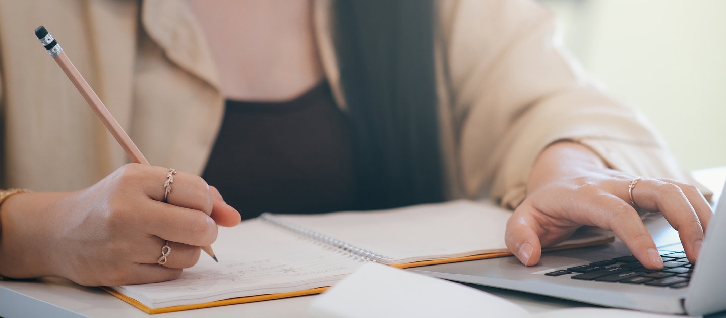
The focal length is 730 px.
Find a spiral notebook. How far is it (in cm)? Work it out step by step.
Pixel: (329, 251)
Opposite edges: (108, 291), (609, 233)
Size in pixels = √((609 - 108)² + (291 - 233)²) = 504 px
True size ≈ 35.7 cm
Depth = focal length × true size / size in pixels = 730 × 35.7 / 504 = 51.7 cm
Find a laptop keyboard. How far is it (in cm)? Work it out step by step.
Pixel: (634, 271)
Opposite edges: (544, 273), (692, 271)
Size in pixels = √((692 - 544)² + (273 - 271)²) = 148 px
True size ≈ 8.7 cm
Depth = focal length × true size / size in pixels = 730 × 8.7 / 148 = 42.9 cm
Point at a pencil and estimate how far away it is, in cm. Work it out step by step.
Pixel: (94, 102)
Opposite edges: (38, 28), (216, 261)
Size in pixels = √((216 - 38)² + (261 - 28)²) = 293 px
True size ≈ 17.8 cm
Depth = focal length × true size / size in pixels = 730 × 17.8 / 293 = 44.3 cm
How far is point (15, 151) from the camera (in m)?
0.696
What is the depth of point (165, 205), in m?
0.432
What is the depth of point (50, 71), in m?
0.700
